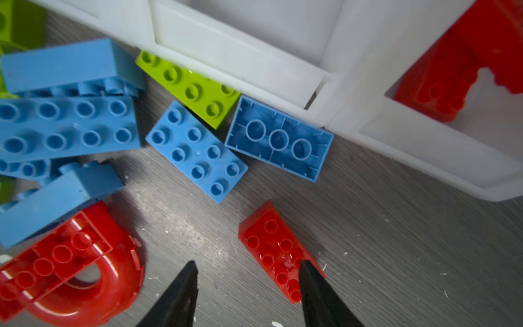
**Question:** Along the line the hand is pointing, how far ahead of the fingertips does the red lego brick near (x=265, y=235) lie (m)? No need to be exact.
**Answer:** 0.03 metres.

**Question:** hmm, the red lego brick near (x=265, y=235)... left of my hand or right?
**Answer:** Right.

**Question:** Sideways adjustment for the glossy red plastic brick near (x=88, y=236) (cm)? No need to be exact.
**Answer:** Left by 11 centimetres.

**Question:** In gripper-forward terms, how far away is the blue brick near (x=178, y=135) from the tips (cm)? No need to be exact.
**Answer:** 5 centimetres.

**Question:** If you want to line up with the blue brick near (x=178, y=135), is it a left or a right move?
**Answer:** Left.

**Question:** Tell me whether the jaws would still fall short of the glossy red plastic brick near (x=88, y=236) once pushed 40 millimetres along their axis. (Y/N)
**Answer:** N.

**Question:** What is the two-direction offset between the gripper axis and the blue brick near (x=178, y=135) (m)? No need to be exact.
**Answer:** Left by 0.04 metres / up by 0.05 metres.

